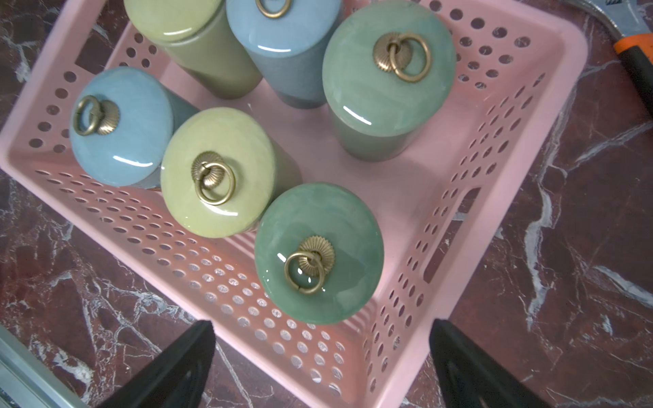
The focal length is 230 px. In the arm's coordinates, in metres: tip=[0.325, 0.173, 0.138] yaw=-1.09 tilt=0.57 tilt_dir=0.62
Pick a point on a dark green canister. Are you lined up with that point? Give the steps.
Dark green canister: pixel (320, 252)
Spot straight below the gripper: (327, 303)
Error right in the picture ≈ -0.004 m
Error up in the picture ≈ 0.028 m
Picture right, in the arm's axes = (cos(yaw), sin(yaw)) = (cos(-1.09), sin(-1.09)) = (0.462, -0.887)
Picture up, in the arm's axes = (-sin(yaw), cos(yaw)) = (0.887, 0.462)
Move = error right × picture right + error up × picture up = -0.004 × (0.462, -0.887) + 0.028 × (0.887, 0.462) = (0.023, 0.016) m
New position = tip + move = (0.325, 0.173) + (0.023, 0.016) = (0.348, 0.189) m
Length of the move = √(0.023² + 0.016²) = 0.028 m
Lined up (within 0.02 m)? 0.028 ≥ 0.02, so no
